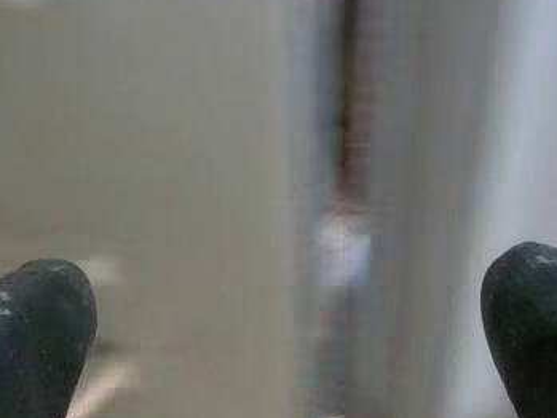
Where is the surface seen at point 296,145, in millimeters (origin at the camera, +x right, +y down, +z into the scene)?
(5, -19, 208)

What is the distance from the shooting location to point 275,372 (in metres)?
0.262

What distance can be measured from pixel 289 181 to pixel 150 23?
0.213ft

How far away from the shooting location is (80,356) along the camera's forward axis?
0.093m

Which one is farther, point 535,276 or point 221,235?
point 221,235

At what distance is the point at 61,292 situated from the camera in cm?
8.6

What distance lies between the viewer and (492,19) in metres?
0.168

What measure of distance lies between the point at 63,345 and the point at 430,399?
184mm

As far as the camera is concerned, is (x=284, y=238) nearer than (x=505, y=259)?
No

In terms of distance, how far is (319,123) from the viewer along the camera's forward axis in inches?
7.92

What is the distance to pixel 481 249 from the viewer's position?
20.1cm

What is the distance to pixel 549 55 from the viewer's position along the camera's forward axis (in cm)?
16.6

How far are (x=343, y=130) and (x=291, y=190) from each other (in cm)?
2.9

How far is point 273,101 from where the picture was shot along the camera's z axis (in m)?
0.203

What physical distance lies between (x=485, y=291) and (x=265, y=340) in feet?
0.537

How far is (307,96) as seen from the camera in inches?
7.82

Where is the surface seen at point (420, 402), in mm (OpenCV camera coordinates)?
(53, 73, 242)

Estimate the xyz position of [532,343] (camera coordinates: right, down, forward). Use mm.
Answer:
(33, 18, 85)

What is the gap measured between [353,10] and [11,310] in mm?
136

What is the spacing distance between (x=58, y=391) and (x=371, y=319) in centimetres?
16.0

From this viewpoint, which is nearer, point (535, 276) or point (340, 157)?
point (535, 276)
